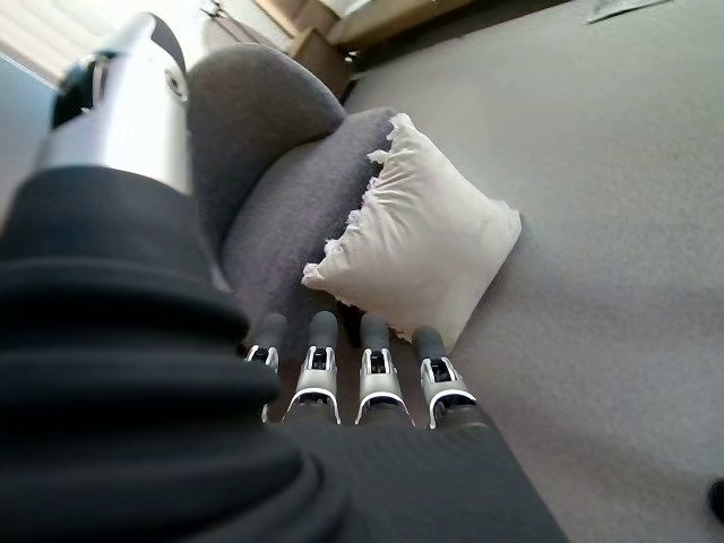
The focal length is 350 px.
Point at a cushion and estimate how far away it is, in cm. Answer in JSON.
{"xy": [420, 249], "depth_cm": 73.5}
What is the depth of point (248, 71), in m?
1.023
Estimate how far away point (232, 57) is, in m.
1.045
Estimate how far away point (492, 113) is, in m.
1.226
